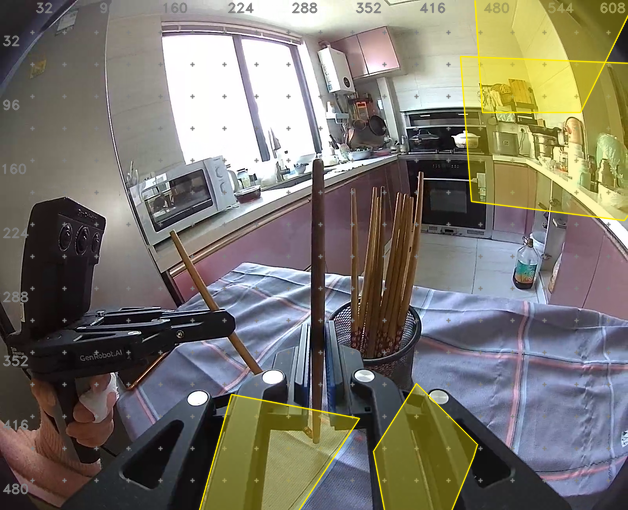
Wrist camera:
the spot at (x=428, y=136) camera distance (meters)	1.828
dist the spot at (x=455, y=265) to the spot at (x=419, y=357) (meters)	1.664
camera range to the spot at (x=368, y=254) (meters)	0.237
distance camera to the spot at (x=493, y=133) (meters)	1.433
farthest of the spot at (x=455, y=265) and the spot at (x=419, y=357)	spot at (x=455, y=265)
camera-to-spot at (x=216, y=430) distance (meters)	0.063
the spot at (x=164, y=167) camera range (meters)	1.003
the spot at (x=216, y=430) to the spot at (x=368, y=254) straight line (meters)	0.207
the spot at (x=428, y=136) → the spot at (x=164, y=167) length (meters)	2.164
